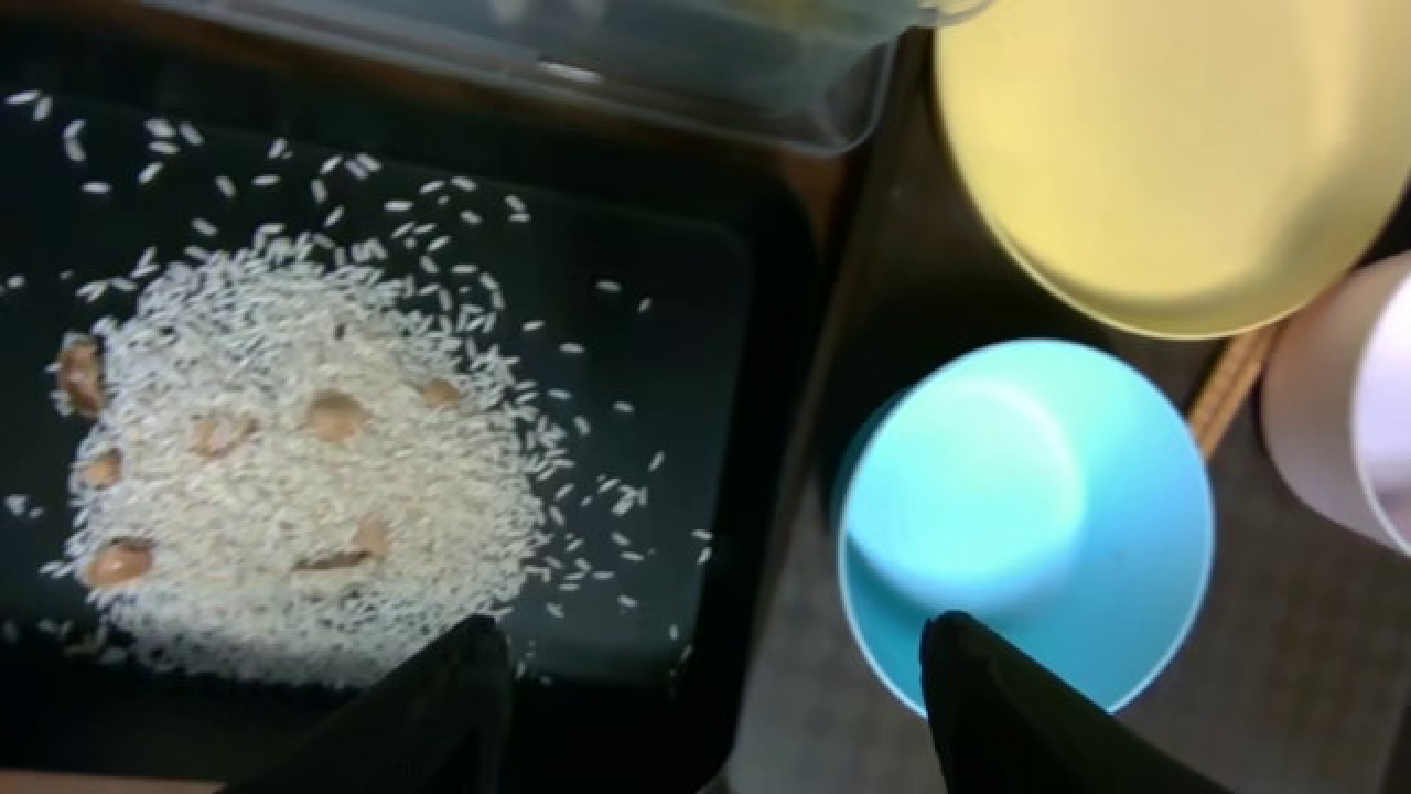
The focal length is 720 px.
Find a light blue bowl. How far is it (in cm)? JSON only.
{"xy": [1026, 517], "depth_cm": 25.8}
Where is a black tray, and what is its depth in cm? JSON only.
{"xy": [673, 223], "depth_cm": 23.7}
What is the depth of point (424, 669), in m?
0.074
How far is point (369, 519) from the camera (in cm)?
22.5
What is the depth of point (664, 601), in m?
0.244
